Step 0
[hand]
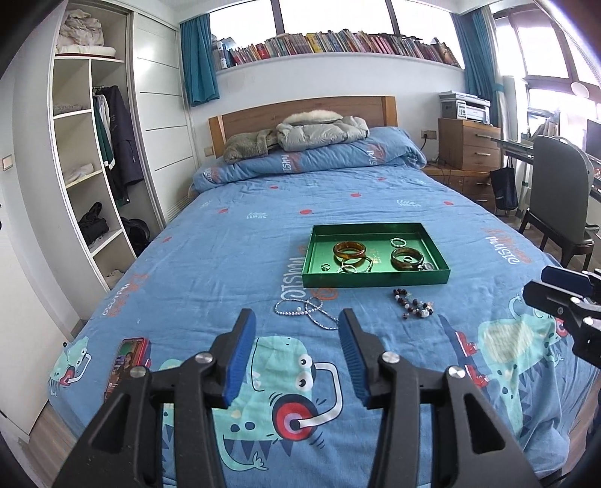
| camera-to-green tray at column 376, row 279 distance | 41.1 cm |
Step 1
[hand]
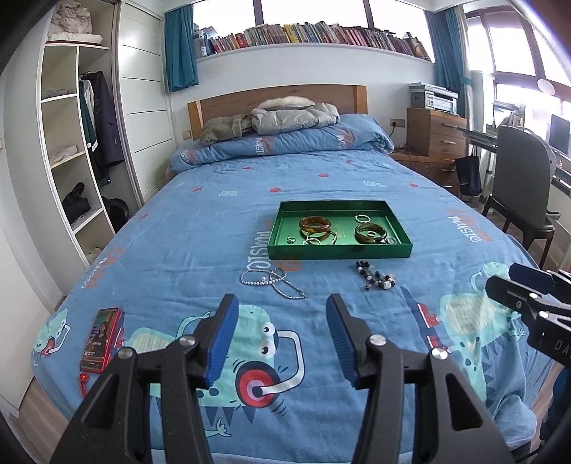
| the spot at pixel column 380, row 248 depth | 39.7 cm |
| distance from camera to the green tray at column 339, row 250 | 41.1 cm |
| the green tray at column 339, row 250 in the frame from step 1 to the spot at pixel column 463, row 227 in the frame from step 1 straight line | 41.3 cm |
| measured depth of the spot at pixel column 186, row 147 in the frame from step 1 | 135.3 cm |
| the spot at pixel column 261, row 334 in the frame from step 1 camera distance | 30.4 cm |
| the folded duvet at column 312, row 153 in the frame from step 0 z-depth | 132.0 cm |
